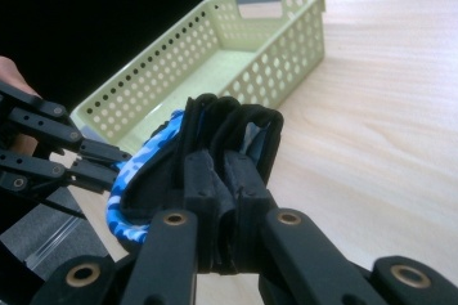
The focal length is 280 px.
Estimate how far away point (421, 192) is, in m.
0.208
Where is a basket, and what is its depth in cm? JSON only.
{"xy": [224, 54], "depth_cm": 47.2}
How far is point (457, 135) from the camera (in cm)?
22.4
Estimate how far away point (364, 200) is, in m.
0.223
